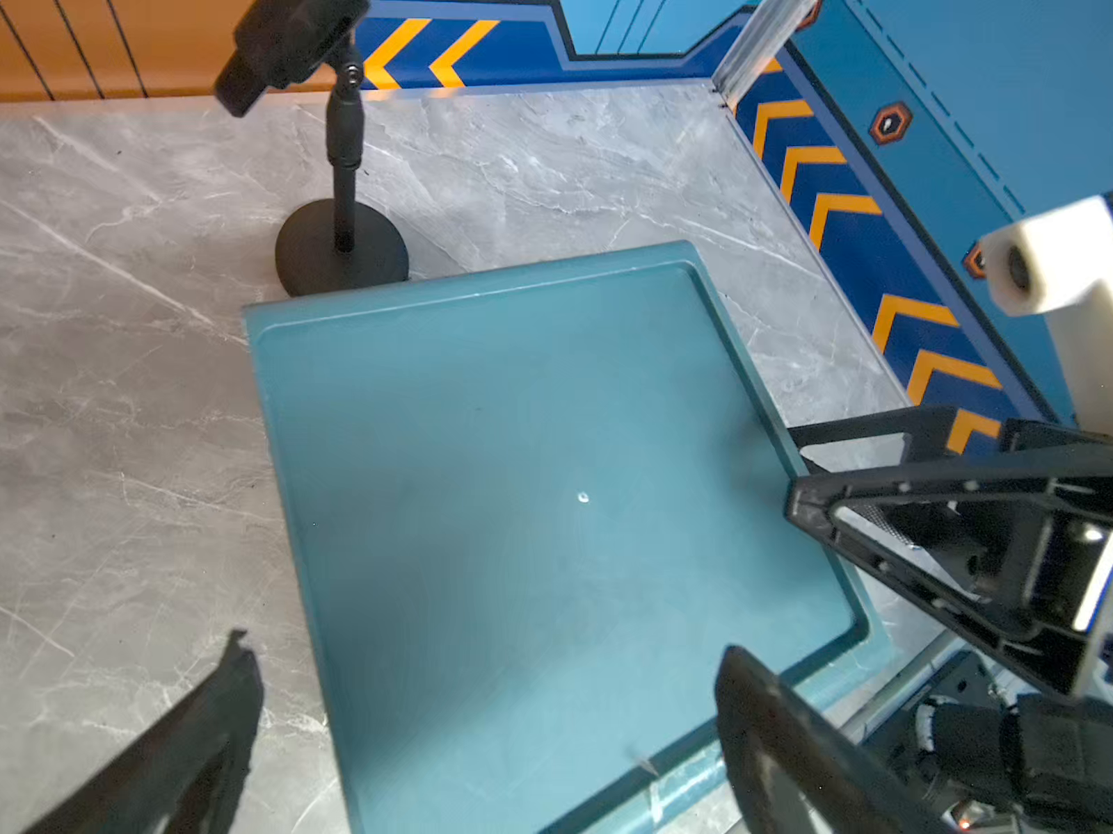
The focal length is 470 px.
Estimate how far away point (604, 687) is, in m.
0.144
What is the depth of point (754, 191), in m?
0.639
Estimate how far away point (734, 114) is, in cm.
75.2
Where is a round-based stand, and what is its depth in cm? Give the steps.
Location: (315, 267)
Edge pixels: (275, 252), (400, 235)
Apparent span = sqrt((400 - 275)^2 + (252 - 235)^2) = 126 px
Real span: about 10.8 cm
Distance from the camera = focal length * real span / apparent span = 470 * 10.8 / 126 = 40.3 cm
